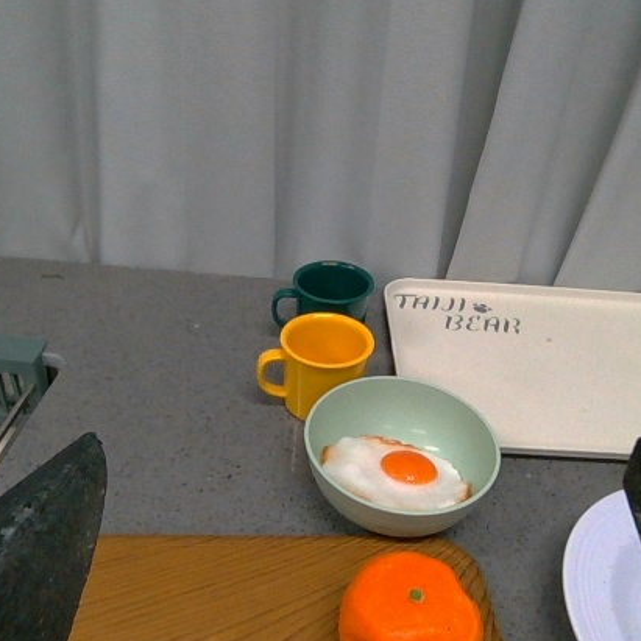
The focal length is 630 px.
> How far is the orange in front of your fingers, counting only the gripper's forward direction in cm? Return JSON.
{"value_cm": 11.7}
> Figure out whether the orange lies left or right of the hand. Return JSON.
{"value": "right"}
